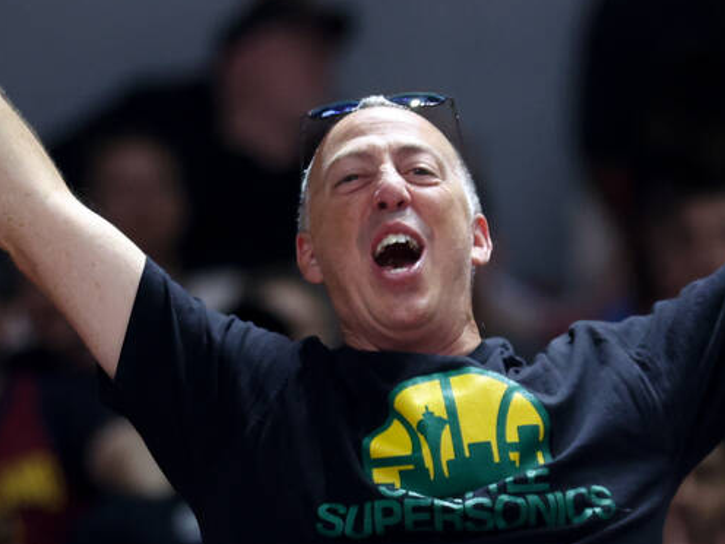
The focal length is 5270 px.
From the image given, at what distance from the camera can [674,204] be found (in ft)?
49.8

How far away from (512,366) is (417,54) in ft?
35.8

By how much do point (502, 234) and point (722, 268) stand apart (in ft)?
33.9

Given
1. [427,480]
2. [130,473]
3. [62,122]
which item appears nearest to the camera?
[427,480]

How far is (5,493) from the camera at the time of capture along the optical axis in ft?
44.7

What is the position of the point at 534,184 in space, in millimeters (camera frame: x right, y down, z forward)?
(595, -301, 18268)

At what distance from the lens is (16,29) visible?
59.2 feet

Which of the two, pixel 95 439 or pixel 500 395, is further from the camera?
pixel 95 439

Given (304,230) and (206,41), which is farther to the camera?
(206,41)

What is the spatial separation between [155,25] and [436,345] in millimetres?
10594

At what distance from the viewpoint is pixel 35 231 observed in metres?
7.25

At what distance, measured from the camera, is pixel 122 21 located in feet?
59.5

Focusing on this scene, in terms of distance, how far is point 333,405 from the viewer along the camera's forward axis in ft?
23.6

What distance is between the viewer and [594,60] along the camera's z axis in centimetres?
1740

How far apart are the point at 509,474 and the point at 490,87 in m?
11.4

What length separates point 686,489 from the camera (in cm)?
1316

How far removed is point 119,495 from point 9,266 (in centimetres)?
269

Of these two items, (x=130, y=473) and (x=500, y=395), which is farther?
(x=130, y=473)

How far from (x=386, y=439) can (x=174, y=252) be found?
8.62 m

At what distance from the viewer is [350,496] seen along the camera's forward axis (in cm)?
697

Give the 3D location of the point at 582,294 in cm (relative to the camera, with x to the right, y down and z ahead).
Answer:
(71, 7, 1696)

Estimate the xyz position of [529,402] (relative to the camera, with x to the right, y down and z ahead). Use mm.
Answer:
(228, 178, 7164)

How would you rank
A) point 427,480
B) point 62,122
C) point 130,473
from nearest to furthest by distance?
point 427,480 → point 130,473 → point 62,122
